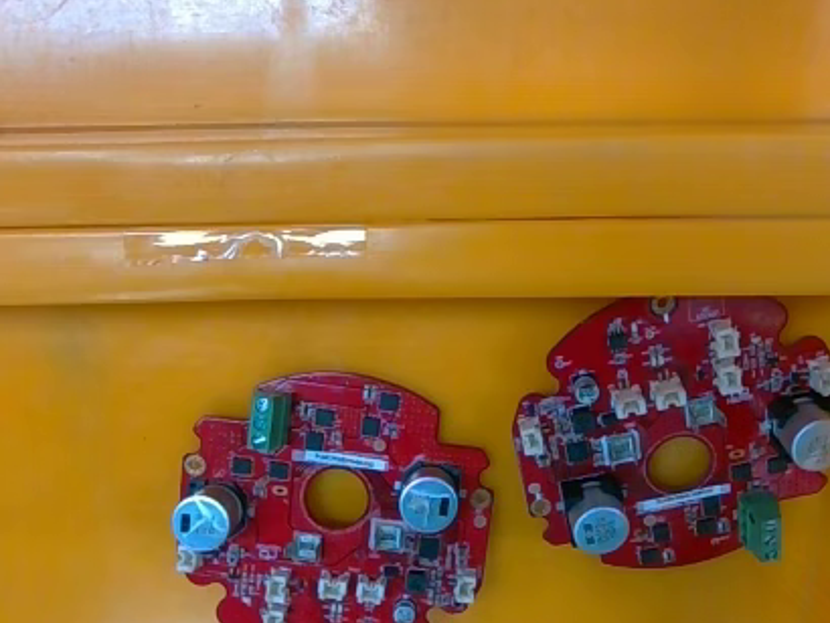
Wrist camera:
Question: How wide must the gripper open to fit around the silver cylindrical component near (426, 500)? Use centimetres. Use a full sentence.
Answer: The real width of the silver cylindrical component near (426, 500) is roughly 1.6 centimetres.

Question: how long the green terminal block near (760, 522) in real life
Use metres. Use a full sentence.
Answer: Measured end to end, the green terminal block near (760, 522) is approximately 0.020 metres.

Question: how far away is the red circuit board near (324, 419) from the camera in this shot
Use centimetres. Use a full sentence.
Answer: The distance from the camera to the red circuit board near (324, 419) is 23.1 centimetres.

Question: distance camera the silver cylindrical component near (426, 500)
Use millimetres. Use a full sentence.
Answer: The distance between the lens and the silver cylindrical component near (426, 500) is 220 millimetres.

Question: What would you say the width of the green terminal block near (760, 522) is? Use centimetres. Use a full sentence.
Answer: The green terminal block near (760, 522) measures 1.1 centimetres across.

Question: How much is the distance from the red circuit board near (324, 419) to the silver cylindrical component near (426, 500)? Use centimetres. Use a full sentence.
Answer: Taking depth into account, the red circuit board near (324, 419) and the silver cylindrical component near (426, 500) are 3.9 centimetres apart.

